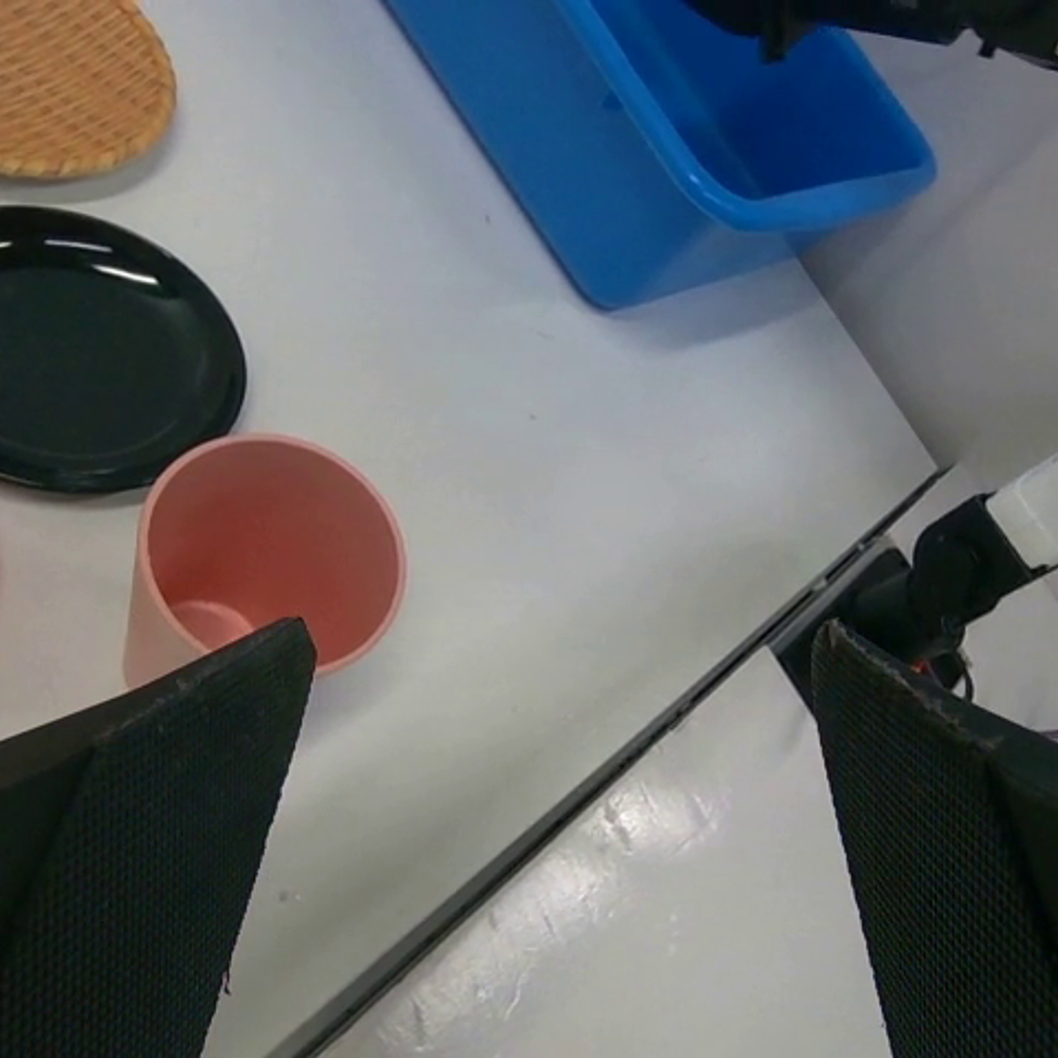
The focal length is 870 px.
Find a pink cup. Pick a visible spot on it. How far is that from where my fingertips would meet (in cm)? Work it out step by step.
Where the fingertips would meet: pixel (555, 634), depth ≈ 14.9 cm
Pink cup: pixel (265, 530), depth ≈ 33.7 cm
Ahead = object depth - fingertip depth = 33.7 - 14.9 = 18.8 cm
Right of the fingertips ≈ -12.1 cm
Down from the fingertips ≈ -1.9 cm
Distance = sqrt(ahead^2 + right^2 + down^2) = sqrt(18.8^2 + (-12.1)^2 + (-1.9)^2) = 22.4 cm
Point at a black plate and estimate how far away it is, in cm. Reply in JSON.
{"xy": [58, 353], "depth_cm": 38.8}
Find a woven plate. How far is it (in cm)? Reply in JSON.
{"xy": [1, 87], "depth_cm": 42.2}
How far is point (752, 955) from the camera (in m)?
0.468
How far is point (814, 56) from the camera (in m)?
0.761
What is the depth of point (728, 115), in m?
0.824
